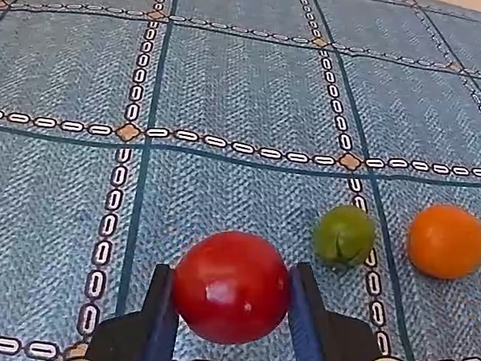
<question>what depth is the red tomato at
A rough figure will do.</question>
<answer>roughly 108mm</answer>
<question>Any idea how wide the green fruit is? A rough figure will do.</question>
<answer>roughly 28mm</answer>
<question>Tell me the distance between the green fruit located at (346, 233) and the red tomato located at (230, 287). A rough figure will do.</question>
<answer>roughly 116mm</answer>
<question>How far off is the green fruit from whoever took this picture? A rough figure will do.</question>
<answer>roughly 212mm</answer>
